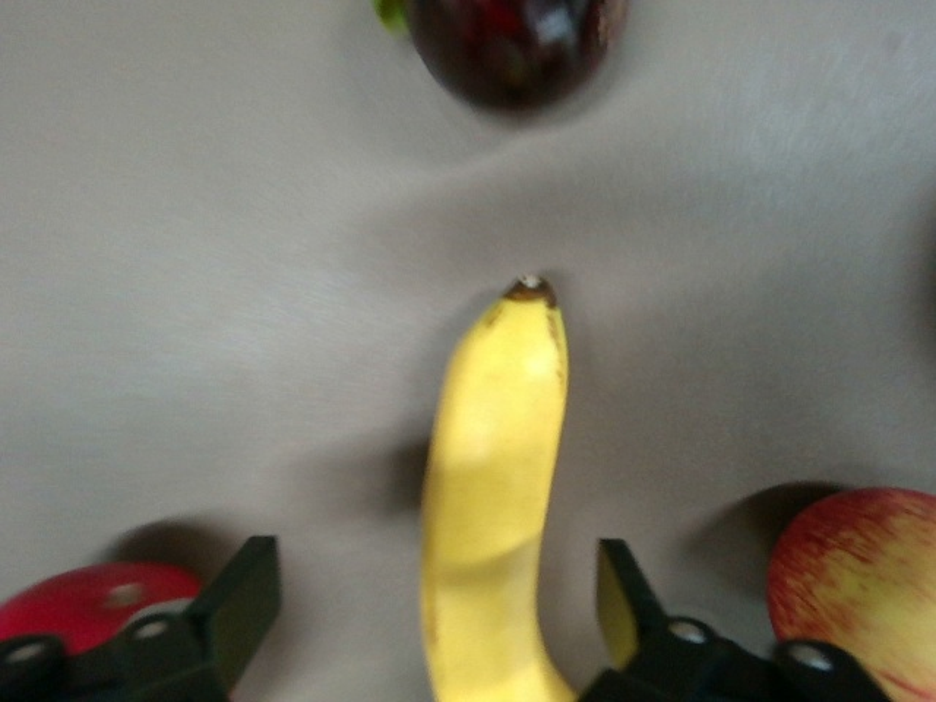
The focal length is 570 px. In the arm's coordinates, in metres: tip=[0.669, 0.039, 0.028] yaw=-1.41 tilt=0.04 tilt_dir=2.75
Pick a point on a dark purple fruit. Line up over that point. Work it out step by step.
Dark purple fruit: at (499, 51)
Spot straight below the gripper: (437, 571)
Gap right in the picture ≈ 0.020 m
Gap up in the picture ≈ 0.138 m
Picture right, in the arm's axes = (cos(yaw), sin(yaw)) = (cos(-1.41), sin(-1.41)) = (0.160, -0.987)
Picture up, in the arm's axes = (-sin(yaw), cos(yaw)) = (0.987, 0.160)
Move = gap right × picture right + gap up × picture up = 0.020 × (0.160, -0.987) + 0.138 × (0.987, 0.160) = (0.139, 0.002) m
Target = tip + move = (0.669, 0.039) + (0.139, 0.002) = (0.808, 0.041) m
Length of the move = √(0.139² + 0.002²) = 0.139 m
Lined up to begin with (within 0.02 m)? 0.139 ≥ 0.02, so no
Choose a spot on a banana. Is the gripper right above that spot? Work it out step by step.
Banana: at (502, 402)
Spot straight below the gripper: (437, 571)
Gap right in the picture ≈ 0.020 m
Gap up in the picture ≈ 0.050 m
Picture right, in the arm's axes = (cos(yaw), sin(yaw)) = (cos(-1.41), sin(-1.41)) = (0.160, -0.987)
Picture up, in the arm's axes = (-sin(yaw), cos(yaw)) = (0.987, 0.160)
Move = gap right × picture right + gap up × picture up = 0.020 × (0.160, -0.987) + 0.050 × (0.987, 0.160) = (0.053, -0.012) m
Target = tip + move = (0.669, 0.039) + (0.053, -0.012) = (0.722, 0.027) m
Length of the move = √(0.053² + (-0.012)²) = 0.054 m
Lined up (within 0.02 m)? 0.054 ≥ 0.02, so no
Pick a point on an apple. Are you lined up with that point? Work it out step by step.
Apple: at (853, 563)
Spot straight below the gripper: (437, 571)
Gap right in the picture ≈ 0.114 m
Gap up in the picture ≈ 0.006 m
Picture right, in the arm's axes = (cos(yaw), sin(yaw)) = (cos(-1.41), sin(-1.41)) = (0.160, -0.987)
Picture up, in the arm's axes = (-sin(yaw), cos(yaw)) = (0.987, 0.160)
Move = gap right × picture right + gap up × picture up = 0.114 × (0.160, -0.987) + 0.006 × (0.987, 0.160) = (0.024, -0.112) m
Target = tip + move = (0.669, 0.039) + (0.024, -0.112) = (0.693, -0.073) m
Length of the move = √(0.024² + (-0.112)²) = 0.115 m
Lined up (within 0.02 m)? 0.115 ≥ 0.02, so no
